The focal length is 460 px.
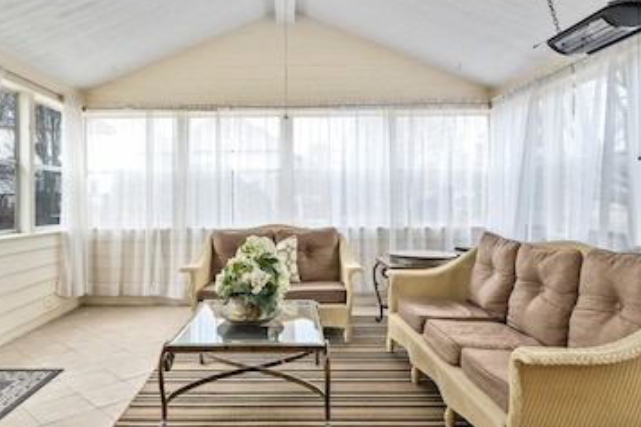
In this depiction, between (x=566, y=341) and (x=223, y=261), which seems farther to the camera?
(x=223, y=261)

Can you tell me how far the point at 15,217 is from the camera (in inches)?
161

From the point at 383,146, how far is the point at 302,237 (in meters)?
1.56

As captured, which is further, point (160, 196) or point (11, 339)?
point (160, 196)

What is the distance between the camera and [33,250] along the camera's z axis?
4145 millimetres

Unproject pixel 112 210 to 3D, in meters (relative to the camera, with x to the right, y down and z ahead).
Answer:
(-2.40, -0.03, 5.05)

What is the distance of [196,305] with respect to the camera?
3697 mm

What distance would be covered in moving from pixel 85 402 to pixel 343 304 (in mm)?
2035

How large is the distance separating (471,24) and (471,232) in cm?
226

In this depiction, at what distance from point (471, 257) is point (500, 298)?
53 cm

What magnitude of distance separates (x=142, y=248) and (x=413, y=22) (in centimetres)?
374

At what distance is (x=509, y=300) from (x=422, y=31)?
9.39 ft

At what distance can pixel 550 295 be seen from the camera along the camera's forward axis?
101 inches

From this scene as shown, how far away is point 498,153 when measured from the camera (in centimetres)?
513

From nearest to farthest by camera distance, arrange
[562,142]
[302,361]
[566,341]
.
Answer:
[566,341], [302,361], [562,142]

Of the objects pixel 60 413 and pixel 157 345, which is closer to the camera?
pixel 60 413

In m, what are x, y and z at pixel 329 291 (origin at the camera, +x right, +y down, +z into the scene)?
(0.06, 0.66, 3.82)

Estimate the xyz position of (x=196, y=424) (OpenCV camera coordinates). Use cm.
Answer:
(-68, 115, 242)

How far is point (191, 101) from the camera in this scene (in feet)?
17.0

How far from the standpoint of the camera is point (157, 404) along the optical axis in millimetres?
2647

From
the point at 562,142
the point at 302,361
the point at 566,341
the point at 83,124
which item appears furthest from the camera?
the point at 83,124

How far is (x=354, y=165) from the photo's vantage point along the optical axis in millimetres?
5217

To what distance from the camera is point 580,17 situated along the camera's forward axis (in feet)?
11.4
